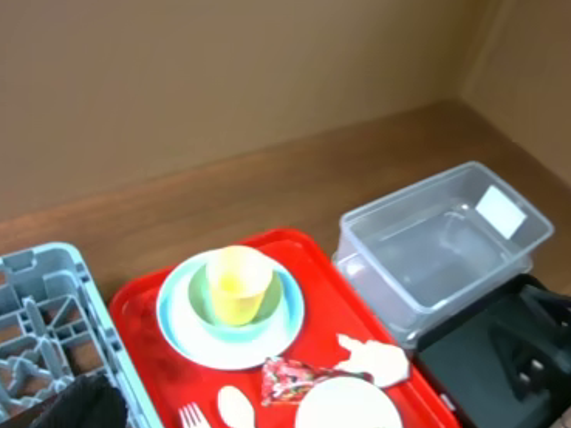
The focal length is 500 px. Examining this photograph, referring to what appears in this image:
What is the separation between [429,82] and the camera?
3.474 ft

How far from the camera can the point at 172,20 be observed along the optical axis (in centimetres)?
67.1

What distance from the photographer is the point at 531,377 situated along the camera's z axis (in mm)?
447

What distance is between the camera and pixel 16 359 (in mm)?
591

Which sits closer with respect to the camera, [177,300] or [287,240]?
[177,300]

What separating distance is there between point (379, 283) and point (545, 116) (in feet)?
1.953

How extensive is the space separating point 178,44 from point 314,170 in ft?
1.051

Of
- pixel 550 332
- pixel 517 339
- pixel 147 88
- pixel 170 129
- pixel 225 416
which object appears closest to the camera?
pixel 517 339

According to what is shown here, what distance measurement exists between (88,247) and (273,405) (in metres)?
0.339

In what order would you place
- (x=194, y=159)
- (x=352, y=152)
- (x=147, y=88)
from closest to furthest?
1. (x=147, y=88)
2. (x=194, y=159)
3. (x=352, y=152)

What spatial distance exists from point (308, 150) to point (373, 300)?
0.358m

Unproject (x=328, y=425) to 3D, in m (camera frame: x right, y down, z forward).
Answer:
(0.051, 0.245, 0.574)

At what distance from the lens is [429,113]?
3.575 feet

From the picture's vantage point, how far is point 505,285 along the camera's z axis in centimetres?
72.0

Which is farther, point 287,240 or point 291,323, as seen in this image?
point 287,240

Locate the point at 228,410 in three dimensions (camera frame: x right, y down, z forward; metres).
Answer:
(-0.063, 0.225, 0.585)

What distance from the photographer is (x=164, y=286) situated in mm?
671

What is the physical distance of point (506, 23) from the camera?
982 mm

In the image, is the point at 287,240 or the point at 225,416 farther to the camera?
the point at 287,240

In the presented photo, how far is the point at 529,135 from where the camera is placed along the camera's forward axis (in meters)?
1.017

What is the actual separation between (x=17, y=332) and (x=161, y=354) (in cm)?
16.2

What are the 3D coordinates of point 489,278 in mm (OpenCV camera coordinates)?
(284, 91, 665)

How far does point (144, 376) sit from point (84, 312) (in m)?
0.109
